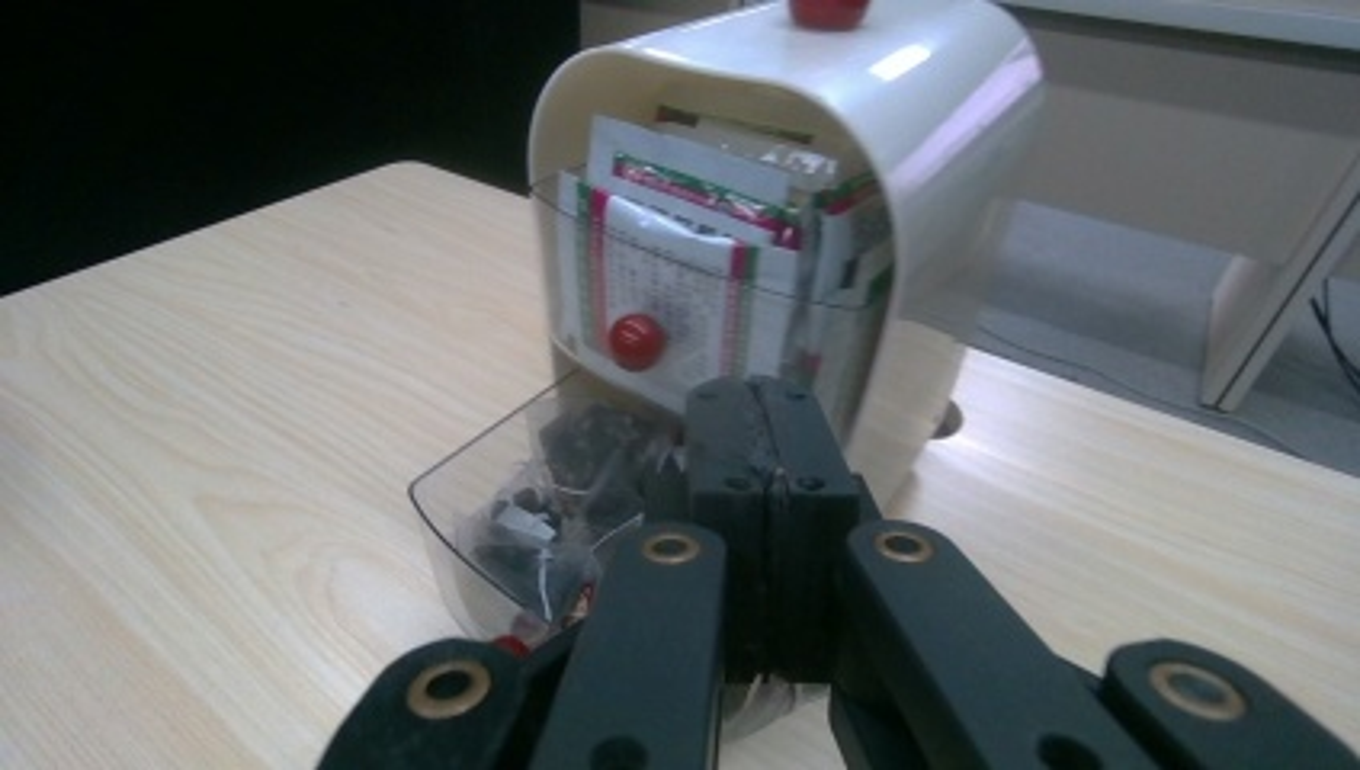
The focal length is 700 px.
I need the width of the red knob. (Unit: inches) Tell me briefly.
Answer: I'd say 0.7 in.
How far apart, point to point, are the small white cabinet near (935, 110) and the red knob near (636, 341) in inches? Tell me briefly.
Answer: Close to 4.1 in.
